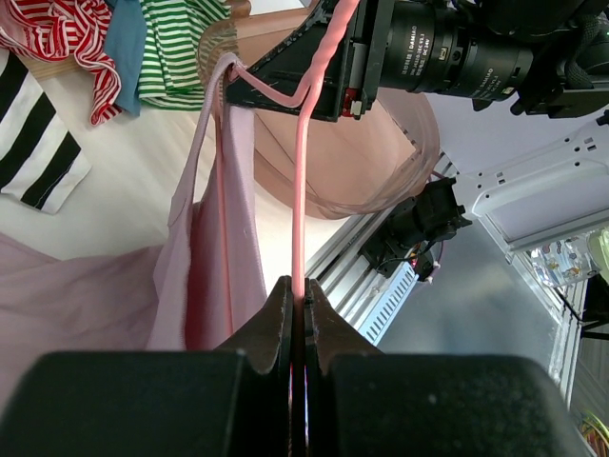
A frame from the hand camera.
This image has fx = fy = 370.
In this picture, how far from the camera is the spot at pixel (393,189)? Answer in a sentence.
From the viewpoint of this photo, the spot at pixel (393,189) is 61.4 cm away.

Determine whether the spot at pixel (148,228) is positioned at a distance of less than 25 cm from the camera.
No

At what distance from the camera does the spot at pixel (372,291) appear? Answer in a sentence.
Measured from the camera, the spot at pixel (372,291) is 60.6 cm away.

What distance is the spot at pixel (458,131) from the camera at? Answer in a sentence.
The z-distance from the camera to the spot at pixel (458,131) is 83.8 cm.

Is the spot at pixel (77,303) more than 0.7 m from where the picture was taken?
No

